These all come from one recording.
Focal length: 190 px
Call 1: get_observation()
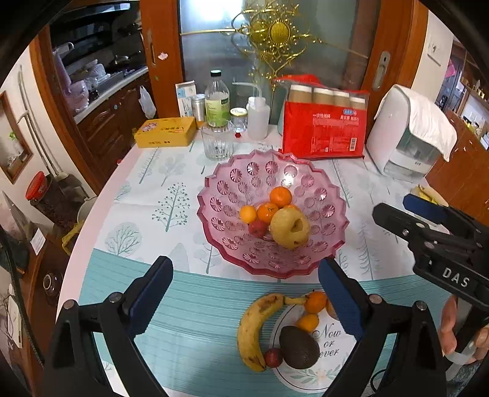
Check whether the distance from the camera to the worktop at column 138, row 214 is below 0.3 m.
No

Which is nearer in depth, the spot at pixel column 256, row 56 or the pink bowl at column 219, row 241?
pink bowl at column 219, row 241

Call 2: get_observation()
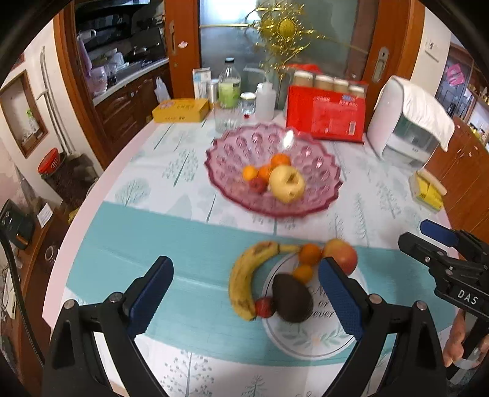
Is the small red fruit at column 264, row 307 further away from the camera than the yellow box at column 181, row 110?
No

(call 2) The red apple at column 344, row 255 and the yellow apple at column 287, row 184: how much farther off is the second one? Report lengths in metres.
0.073

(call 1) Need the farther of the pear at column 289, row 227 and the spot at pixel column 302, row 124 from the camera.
spot at pixel column 302, row 124

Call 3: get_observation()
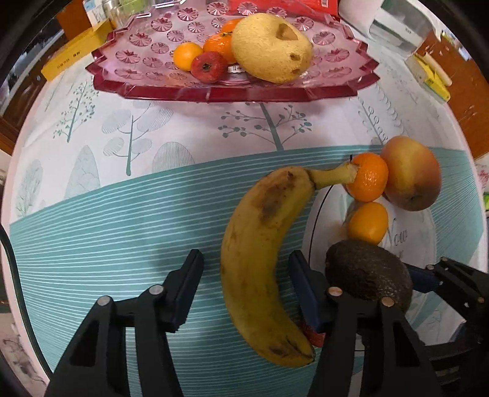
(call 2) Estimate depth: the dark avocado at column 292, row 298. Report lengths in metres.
0.225

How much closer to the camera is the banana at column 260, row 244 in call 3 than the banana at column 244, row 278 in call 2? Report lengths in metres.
0.163

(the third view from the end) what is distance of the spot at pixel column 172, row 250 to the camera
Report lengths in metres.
0.337

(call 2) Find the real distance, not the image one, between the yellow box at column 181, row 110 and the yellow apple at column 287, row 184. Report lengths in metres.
0.441

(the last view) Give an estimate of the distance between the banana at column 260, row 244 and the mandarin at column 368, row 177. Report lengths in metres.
0.092

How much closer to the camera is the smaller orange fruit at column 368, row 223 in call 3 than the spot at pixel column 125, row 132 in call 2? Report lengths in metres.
1.125

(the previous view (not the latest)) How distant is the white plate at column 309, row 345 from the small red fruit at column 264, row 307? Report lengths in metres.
0.108

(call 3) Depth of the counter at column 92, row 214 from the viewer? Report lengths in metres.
0.125

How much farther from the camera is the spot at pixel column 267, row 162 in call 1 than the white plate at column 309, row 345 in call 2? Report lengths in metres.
0.187

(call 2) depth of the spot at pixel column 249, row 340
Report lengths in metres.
0.232

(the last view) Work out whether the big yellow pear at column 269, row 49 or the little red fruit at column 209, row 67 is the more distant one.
little red fruit

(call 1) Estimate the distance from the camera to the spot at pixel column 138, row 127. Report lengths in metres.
1.447

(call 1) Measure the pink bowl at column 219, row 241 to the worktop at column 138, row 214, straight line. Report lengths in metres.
0.225

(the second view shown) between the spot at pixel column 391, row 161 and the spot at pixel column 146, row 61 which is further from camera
spot at pixel column 146, row 61

